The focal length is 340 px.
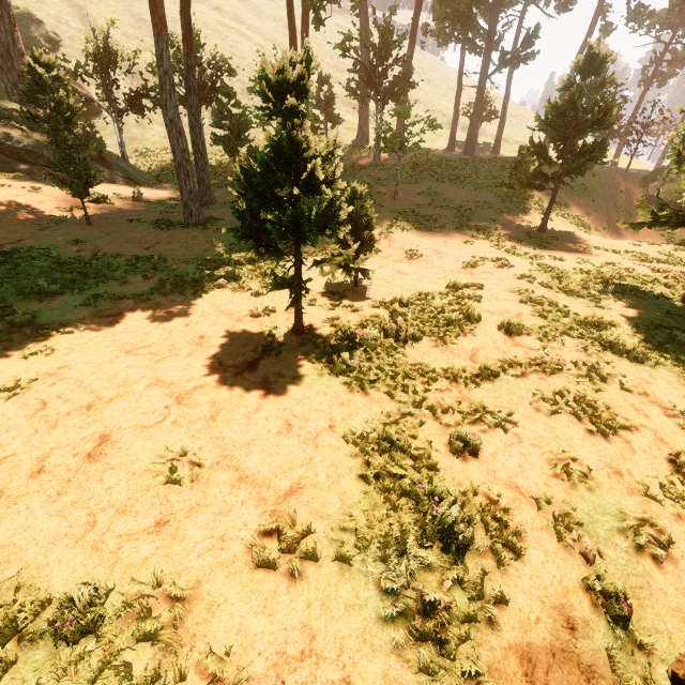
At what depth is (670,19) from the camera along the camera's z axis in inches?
1417

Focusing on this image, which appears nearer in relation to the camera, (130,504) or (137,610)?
(137,610)

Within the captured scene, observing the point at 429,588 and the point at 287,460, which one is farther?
the point at 287,460

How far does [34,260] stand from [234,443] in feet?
40.8

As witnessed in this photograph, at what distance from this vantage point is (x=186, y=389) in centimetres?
671

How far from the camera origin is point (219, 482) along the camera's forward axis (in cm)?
499

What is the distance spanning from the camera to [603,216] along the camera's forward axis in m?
25.7

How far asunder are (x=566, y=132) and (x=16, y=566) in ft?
86.6

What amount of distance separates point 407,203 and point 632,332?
16336mm

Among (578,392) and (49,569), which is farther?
(578,392)

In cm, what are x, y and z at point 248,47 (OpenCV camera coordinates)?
(-1260, -3966, 4606)

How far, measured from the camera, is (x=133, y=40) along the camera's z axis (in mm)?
40531

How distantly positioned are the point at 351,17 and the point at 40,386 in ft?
299

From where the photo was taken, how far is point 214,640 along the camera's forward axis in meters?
3.38

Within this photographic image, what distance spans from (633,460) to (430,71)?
241ft

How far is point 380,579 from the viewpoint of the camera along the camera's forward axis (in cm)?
409

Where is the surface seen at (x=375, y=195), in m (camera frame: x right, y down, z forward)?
(2.21, -9.97, 23.20)

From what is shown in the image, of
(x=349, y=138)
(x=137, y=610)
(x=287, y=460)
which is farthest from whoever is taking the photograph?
(x=349, y=138)

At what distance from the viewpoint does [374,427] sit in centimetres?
633

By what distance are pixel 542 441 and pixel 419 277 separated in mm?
8889

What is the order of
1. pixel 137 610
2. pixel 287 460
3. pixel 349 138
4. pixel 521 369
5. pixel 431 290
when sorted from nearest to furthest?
1. pixel 137 610
2. pixel 287 460
3. pixel 521 369
4. pixel 431 290
5. pixel 349 138

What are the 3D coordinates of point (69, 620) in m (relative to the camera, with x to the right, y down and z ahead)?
(-2.53, 2.57, 3.17)

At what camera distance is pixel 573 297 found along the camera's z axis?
11789 mm
